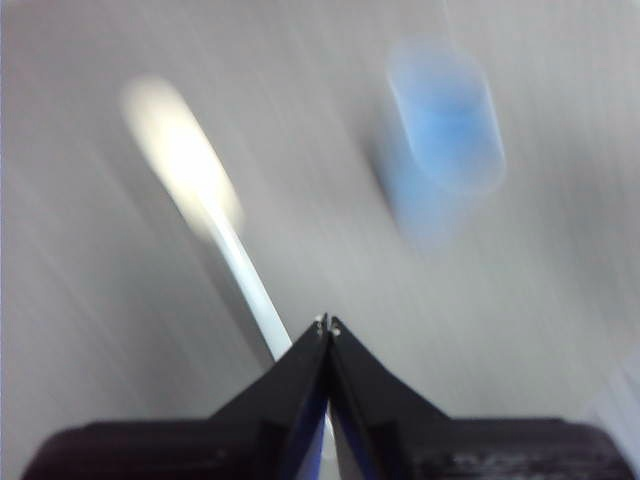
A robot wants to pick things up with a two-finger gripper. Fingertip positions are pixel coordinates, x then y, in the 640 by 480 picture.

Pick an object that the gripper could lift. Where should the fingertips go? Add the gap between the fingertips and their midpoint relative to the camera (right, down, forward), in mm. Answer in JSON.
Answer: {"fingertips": [[390, 123], [476, 137]], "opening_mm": 85, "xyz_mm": [104, -108, 445]}

